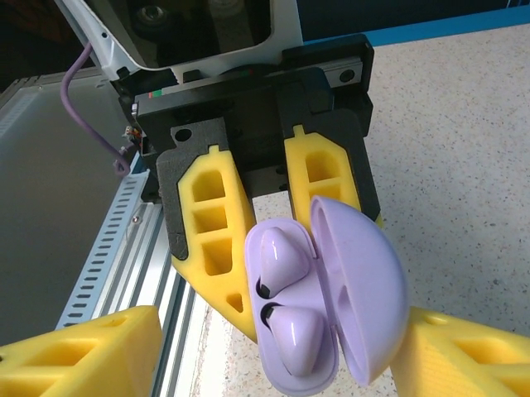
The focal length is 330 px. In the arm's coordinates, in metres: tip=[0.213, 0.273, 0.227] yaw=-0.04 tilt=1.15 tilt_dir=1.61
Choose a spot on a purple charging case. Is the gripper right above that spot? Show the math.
Purple charging case: pixel (354, 284)
Going straight down, the gripper lands at: (271, 322)
Offset right in the picture ≈ 0.022 m
Offset up in the picture ≈ 0.000 m
Picture right, in the arm's axes = (cos(yaw), sin(yaw)) = (cos(-0.04), sin(-0.04)) = (0.999, -0.040)
Picture up, in the arm's axes = (-sin(yaw), cos(yaw)) = (0.040, 0.999)
Move = offset right * picture right + offset up * picture up = 0.022 * (0.999, -0.040) + 0.000 * (0.040, 0.999) = (0.022, -0.001) m
Goal = tip + move = (0.213, 0.273) + (0.022, -0.001) = (0.235, 0.272) m
Distance to move = sqrt(0.022^2 + (-0.001)^2) = 0.022 m
Lined up (within 0.02 m)? 0.022 >= 0.02, so no
